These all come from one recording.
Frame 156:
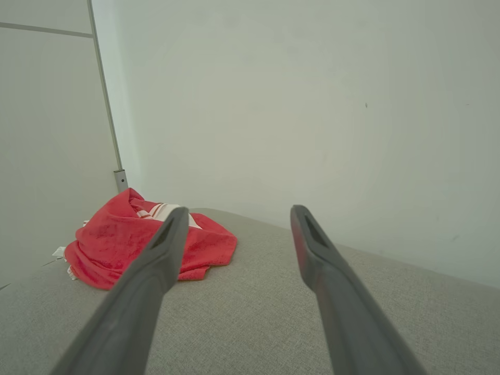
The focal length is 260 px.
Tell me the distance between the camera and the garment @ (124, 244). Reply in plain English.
Measured from the camera, the garment @ (124, 244) is 39.1 centimeters away.

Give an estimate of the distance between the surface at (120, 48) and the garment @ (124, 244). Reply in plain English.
The real-world distance between the surface at (120, 48) and the garment @ (124, 244) is approximately 100.8 centimeters.

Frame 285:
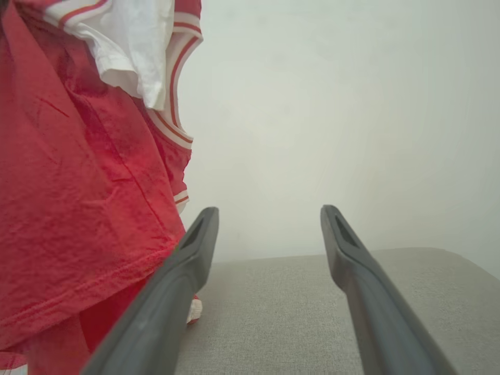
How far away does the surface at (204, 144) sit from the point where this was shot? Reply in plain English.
From the viewpoint of this photo, the surface at (204, 144) is 65.4 centimeters away.

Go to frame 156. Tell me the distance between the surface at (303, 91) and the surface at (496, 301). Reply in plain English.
Measured in 3D, the distance from the surface at (303, 91) to the surface at (496, 301) is 52.2 centimeters.

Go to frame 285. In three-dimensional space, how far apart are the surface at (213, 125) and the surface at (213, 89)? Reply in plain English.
The estimated distance from the surface at (213, 89) to the surface at (213, 125) is 8.2 centimeters.

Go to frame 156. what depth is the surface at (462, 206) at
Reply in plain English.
The surface at (462, 206) lies at roughly 46.0 centimeters from the camera.

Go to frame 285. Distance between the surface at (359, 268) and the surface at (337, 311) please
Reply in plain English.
A string stretched from the surface at (359, 268) to the surface at (337, 311) would measure 30.7 centimeters.

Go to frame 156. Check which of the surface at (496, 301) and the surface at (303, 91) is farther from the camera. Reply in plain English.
Measured from the camera, the farther of the surface at (496, 301) and the surface at (303, 91) is the surface at (303, 91).

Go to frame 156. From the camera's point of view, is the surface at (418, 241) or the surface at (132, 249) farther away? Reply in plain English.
Of the surface at (132, 249) and the surface at (418, 241), the more distant from the viewpoint is the surface at (418, 241).

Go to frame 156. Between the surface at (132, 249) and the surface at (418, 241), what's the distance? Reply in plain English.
The distance of the surface at (132, 249) from the surface at (418, 241) is about 54.7 centimeters.

